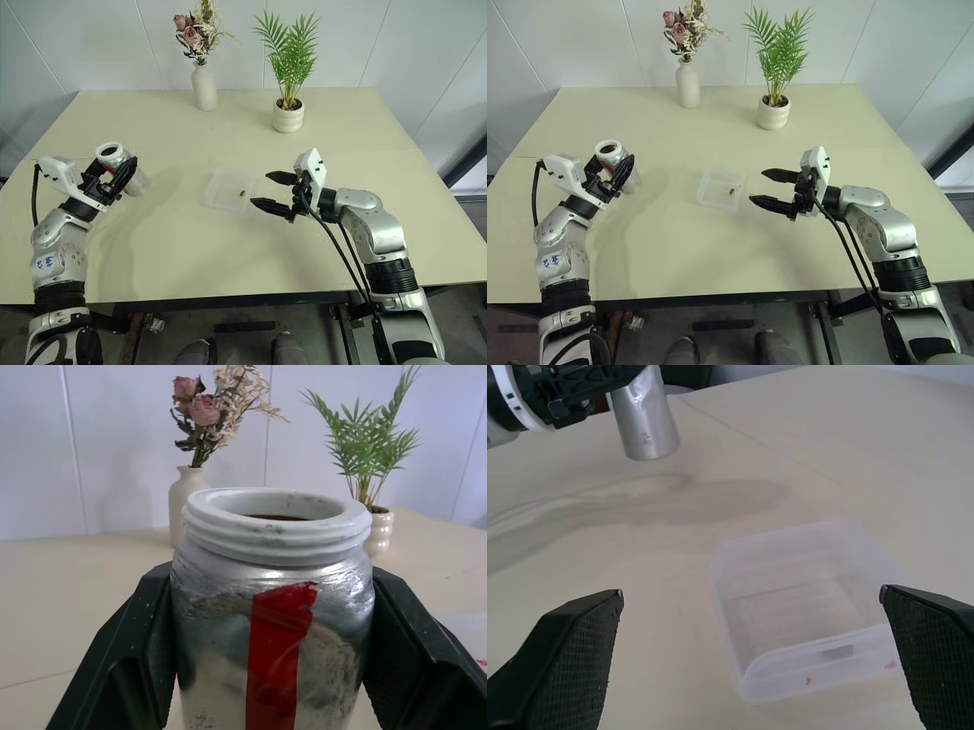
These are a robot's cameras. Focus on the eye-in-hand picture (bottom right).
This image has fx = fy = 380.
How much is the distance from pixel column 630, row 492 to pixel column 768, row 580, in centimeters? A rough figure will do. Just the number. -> 21
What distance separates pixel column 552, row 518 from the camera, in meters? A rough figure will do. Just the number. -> 0.39
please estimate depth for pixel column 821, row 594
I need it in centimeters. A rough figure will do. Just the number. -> 27
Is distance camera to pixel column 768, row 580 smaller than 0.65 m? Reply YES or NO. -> YES
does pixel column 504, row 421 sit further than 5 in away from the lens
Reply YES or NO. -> YES
